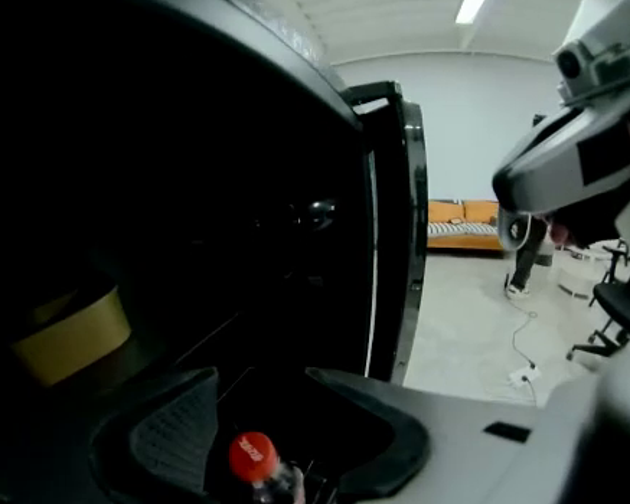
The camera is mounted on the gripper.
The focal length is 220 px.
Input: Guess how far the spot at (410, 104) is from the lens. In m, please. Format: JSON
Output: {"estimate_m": 0.194}
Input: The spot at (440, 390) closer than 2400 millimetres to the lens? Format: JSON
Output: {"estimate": true}
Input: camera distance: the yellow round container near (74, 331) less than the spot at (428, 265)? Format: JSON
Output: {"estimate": true}
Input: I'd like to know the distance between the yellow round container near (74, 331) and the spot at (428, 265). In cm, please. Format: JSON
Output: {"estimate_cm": 300.3}
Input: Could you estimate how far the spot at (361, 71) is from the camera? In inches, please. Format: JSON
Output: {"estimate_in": 112.5}
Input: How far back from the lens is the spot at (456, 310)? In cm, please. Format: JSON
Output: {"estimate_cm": 171.8}
